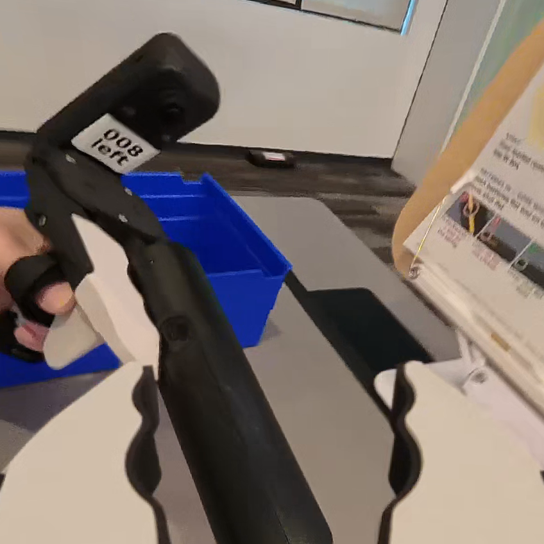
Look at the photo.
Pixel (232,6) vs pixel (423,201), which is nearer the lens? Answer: pixel (423,201)
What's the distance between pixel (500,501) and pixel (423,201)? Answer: 17.5in
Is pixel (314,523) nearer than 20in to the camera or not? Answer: yes
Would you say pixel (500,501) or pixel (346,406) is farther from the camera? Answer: pixel (346,406)
